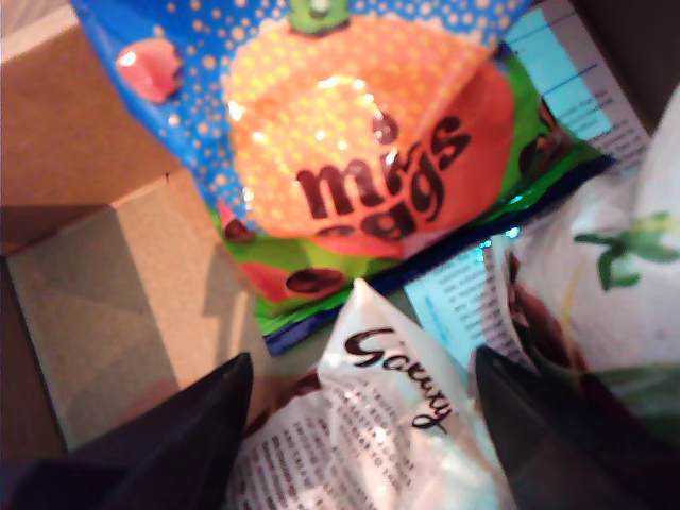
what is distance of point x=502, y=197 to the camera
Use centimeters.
11.8 centimeters

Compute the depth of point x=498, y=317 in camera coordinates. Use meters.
0.130 meters

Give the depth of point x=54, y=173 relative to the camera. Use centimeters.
12.9 centimeters

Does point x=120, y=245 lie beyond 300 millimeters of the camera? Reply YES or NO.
NO

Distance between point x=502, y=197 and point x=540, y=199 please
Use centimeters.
1.7 centimeters

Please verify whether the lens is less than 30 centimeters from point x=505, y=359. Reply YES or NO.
YES

